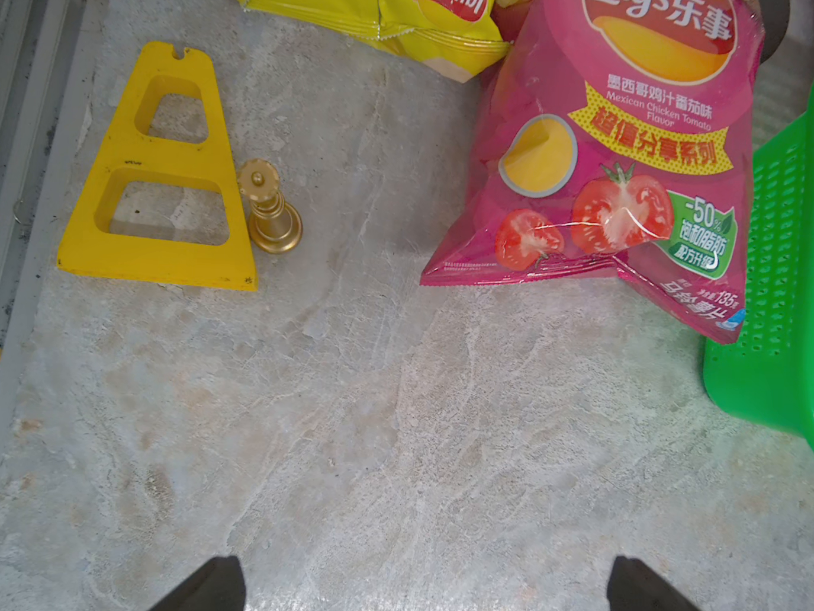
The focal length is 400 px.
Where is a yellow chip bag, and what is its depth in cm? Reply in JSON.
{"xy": [421, 16], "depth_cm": 21.8}
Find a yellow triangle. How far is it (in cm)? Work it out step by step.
Location: (137, 157)
Opposite edges: (156, 281), (176, 57)
Size in the image = √((176 − 156)² + (281 − 57)²) = 225 px
Physical size ≈ 12.1 cm
Depth = focal length × physical size / size in the image = 400 × 12.1 / 225 = 21.5 cm
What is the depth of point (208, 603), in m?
0.079
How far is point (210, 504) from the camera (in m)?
0.227
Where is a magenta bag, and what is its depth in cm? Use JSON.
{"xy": [610, 186], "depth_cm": 20.3}
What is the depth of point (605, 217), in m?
0.204
